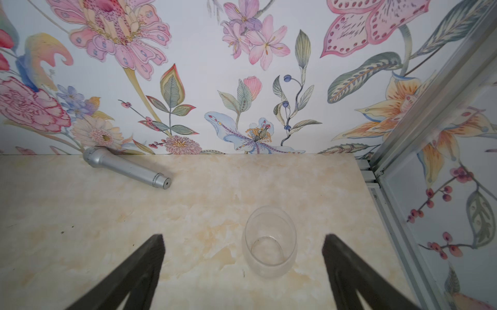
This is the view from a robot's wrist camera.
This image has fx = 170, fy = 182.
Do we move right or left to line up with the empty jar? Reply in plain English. Right for the empty jar.
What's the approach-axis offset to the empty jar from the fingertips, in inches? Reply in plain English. 5.8 in in the pointing direction.
